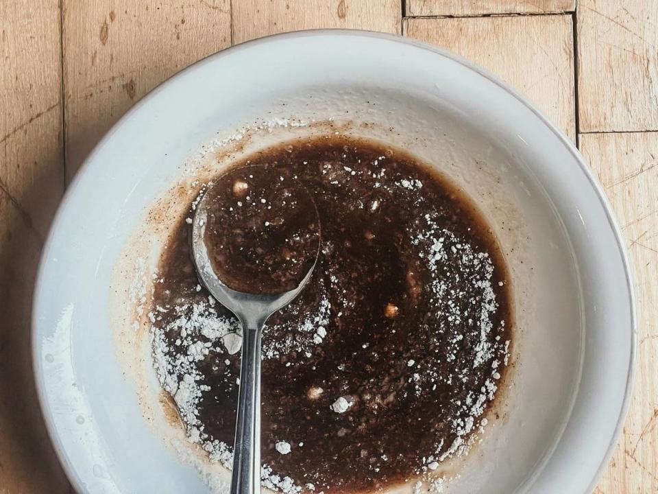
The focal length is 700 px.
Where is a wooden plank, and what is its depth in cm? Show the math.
Pixel: (515, 55)
Endpoints: (405, 19), (572, 82)
Apparent size = √((572 - 405)² + (82 - 19)²) = 178 px
Physical size ≈ 6.2 cm
Distance from the camera = focal length · physical size / apparent size = 700 · 6.2 / 178 = 24.4 cm
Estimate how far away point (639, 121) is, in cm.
24.5
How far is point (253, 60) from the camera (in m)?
0.22
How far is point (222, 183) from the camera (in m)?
0.25
